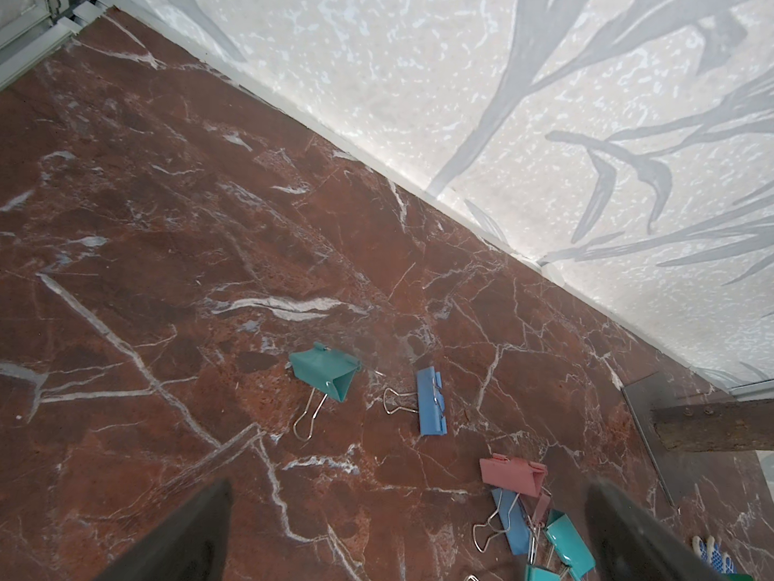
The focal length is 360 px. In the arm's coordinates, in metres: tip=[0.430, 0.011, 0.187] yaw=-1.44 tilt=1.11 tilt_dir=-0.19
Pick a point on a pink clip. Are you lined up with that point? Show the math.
Pink clip: pixel (510, 472)
Spot straight below the gripper: (253, 519)
Offset right in the image ~ 0.192 m
Offset up in the image ~ 0.033 m
Image right, in the arm's axes = (cos(yaw), sin(yaw)) = (cos(-1.44), sin(-1.44)) = (0.130, -0.991)
Image up, in the arm's axes = (-sin(yaw), cos(yaw)) = (0.991, 0.130)
Move = offset right * image right + offset up * image up = 0.192 * (0.130, -0.991) + 0.033 * (0.991, 0.130) = (0.058, -0.186) m
Target = tip + move = (0.430, 0.011) + (0.058, -0.186) = (0.488, -0.175) m
Distance to move = sqrt(0.058**2 + (-0.186)**2) = 0.195 m
Lined up (within 0.02 m)? 0.195 >= 0.02, so no
